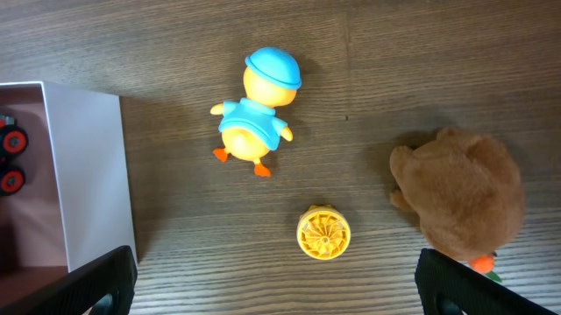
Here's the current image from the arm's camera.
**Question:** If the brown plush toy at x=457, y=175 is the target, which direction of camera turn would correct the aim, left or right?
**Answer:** Right.

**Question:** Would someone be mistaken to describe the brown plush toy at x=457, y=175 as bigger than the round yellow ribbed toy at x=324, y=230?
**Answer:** No.

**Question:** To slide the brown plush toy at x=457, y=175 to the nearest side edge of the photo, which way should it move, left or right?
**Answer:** Right.

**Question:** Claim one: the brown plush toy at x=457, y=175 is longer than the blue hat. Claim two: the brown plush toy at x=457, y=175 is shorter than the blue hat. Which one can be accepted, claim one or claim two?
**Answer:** Claim one.

